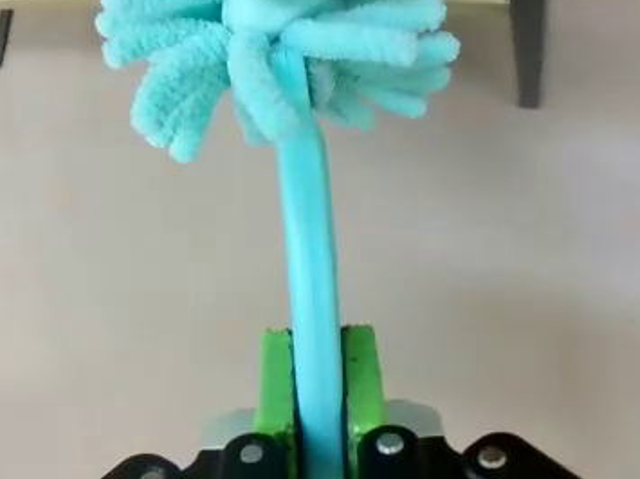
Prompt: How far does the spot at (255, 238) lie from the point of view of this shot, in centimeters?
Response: 38cm

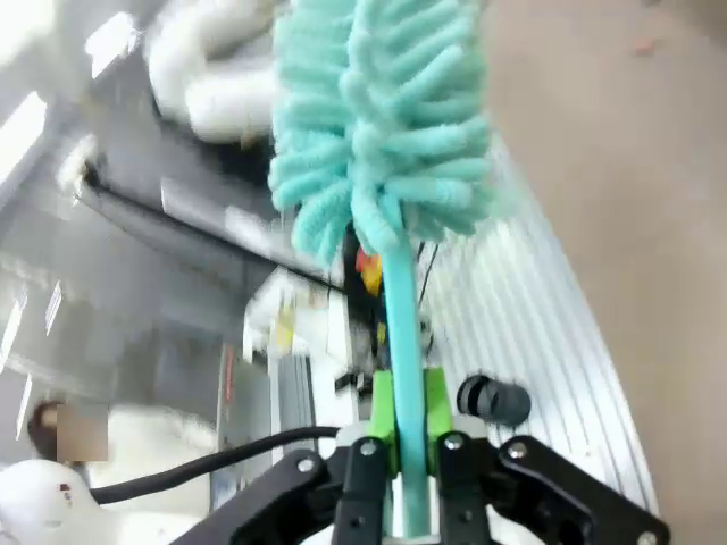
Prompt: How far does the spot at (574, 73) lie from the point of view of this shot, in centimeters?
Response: 54cm

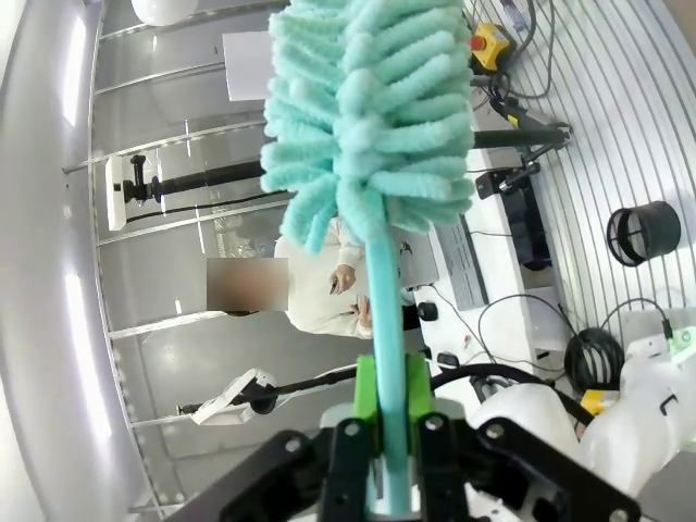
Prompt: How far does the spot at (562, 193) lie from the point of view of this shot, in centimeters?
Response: 63cm

